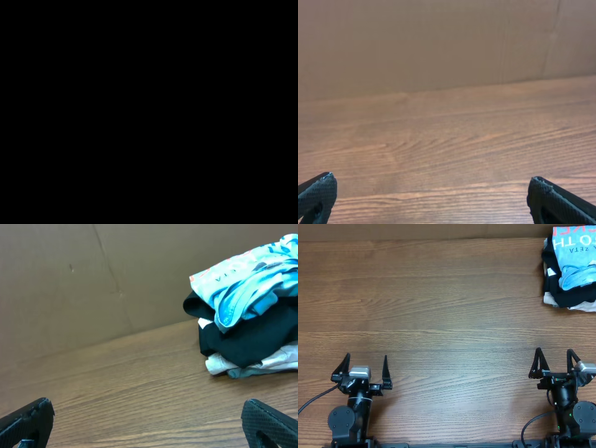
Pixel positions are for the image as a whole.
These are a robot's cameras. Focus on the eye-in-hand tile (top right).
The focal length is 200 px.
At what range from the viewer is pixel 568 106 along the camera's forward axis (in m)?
0.491

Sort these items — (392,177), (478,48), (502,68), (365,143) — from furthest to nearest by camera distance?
(502,68) → (478,48) → (365,143) → (392,177)

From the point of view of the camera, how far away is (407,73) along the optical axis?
58.1 centimetres

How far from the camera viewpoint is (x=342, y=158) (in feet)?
1.179

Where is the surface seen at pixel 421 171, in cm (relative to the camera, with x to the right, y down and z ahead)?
(-4.2, 9.7, 32.5)

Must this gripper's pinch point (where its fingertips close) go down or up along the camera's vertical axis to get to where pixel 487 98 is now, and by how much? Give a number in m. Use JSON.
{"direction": "up", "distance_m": 0.071}

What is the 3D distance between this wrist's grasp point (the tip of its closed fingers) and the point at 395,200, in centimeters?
21.6

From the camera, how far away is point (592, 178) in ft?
0.997

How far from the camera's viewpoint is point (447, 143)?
38.6 centimetres

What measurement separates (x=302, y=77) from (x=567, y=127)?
67.7 centimetres

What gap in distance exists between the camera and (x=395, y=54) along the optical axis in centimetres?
54.6

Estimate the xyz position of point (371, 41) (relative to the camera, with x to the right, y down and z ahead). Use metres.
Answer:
(-0.198, -0.185, 0.517)

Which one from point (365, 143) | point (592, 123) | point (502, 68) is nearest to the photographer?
point (365, 143)

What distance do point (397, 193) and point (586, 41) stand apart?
0.664 metres

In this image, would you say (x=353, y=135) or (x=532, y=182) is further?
(x=353, y=135)

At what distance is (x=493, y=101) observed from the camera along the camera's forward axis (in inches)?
20.91

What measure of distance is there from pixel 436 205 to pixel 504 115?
26.9 centimetres

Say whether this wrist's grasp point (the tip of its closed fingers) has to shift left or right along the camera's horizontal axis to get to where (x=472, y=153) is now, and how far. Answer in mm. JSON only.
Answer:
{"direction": "right", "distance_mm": 52}

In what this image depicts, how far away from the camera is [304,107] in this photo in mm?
548

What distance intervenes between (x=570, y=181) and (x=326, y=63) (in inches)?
23.94

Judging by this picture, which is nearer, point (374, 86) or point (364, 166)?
point (364, 166)

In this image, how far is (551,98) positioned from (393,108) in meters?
0.409

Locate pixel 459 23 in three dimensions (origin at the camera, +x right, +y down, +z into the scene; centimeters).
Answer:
(3.1, -23.0, 52.6)

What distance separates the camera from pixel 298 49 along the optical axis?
501mm

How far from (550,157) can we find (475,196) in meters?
0.153

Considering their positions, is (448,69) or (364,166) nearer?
(364,166)

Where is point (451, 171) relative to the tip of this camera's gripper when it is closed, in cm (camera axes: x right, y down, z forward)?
(1.3, 6.2, 22.9)
